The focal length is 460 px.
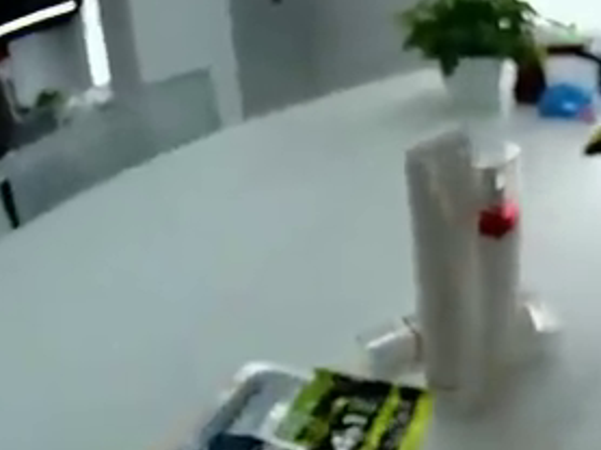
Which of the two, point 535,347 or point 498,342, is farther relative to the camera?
point 535,347

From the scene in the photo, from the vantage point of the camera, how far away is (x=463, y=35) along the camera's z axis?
3.009 ft

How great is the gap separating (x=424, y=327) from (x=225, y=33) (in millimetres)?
2924

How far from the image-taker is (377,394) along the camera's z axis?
0.31 meters

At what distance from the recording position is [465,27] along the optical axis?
92.8 cm

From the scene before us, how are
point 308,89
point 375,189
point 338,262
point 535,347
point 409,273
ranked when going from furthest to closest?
point 308,89
point 375,189
point 338,262
point 409,273
point 535,347

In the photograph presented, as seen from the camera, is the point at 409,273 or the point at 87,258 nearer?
the point at 409,273

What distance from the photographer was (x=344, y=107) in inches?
49.44

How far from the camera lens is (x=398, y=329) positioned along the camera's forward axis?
33.3 cm

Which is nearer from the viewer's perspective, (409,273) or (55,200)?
(409,273)

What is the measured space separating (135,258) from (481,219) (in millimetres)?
506

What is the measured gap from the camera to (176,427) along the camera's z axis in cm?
32.6

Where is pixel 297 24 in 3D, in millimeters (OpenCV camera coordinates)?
(-82, -1408, 3042)

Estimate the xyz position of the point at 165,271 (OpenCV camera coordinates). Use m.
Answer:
(-0.173, 0.054, 0.564)

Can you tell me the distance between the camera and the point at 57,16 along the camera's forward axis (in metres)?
4.00

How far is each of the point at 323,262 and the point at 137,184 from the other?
2.060 feet

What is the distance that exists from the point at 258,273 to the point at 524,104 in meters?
0.85

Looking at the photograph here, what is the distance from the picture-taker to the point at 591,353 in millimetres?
289

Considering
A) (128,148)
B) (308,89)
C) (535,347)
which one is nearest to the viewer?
(535,347)

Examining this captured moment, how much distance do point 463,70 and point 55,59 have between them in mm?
4569

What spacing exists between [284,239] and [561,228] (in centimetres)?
33.3

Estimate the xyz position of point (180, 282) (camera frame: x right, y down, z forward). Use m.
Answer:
(-0.144, 0.064, 0.530)

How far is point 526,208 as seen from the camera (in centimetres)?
52.2
